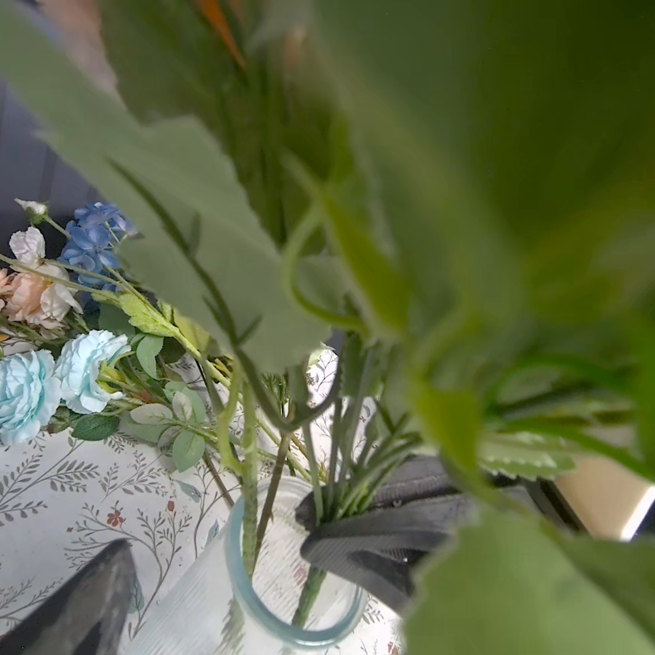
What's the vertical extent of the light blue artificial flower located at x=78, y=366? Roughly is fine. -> 7cm
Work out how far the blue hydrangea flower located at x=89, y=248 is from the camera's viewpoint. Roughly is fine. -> 39cm
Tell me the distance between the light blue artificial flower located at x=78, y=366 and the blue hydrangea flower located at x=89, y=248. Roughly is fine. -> 12cm
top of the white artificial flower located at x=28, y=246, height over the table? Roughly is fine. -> 10cm
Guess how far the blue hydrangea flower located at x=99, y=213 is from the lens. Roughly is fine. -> 39cm
